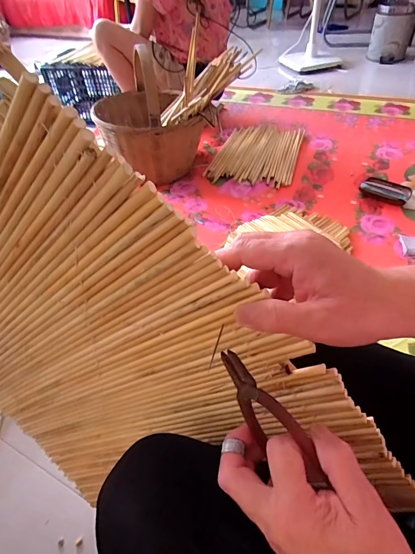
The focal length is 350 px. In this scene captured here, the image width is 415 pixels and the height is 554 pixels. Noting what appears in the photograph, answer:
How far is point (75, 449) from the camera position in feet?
1.728

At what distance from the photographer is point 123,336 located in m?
0.322

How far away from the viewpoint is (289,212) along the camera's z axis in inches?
44.98

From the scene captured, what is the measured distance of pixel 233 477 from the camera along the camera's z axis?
0.807 feet

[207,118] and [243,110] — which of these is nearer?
[207,118]

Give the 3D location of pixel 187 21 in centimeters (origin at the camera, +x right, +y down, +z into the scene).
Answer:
(-7.6, -97.7, 135.1)

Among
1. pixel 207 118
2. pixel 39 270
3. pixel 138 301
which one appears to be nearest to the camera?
pixel 138 301

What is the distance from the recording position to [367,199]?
1.198 meters

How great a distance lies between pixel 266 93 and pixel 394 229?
1172 millimetres

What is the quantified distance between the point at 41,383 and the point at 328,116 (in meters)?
1.687

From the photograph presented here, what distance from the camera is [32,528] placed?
2.028 feet

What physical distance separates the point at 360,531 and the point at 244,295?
151 mm

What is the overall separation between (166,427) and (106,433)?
0.116 m

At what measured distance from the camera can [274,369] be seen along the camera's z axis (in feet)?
0.893

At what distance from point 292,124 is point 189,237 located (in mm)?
1591

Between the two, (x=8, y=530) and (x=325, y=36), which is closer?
(x=8, y=530)

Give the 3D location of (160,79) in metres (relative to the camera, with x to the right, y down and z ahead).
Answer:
(-0.200, -0.844, 1.508)

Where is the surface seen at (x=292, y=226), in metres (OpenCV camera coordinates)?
(0.268, -0.160, 1.113)

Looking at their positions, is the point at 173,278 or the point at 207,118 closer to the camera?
the point at 173,278

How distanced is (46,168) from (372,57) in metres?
2.426

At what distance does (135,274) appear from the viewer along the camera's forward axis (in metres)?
0.258

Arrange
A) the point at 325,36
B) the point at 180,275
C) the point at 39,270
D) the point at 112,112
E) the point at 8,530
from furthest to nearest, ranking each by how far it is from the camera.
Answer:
the point at 325,36 > the point at 112,112 > the point at 8,530 > the point at 39,270 > the point at 180,275

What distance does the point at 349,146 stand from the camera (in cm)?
146.6
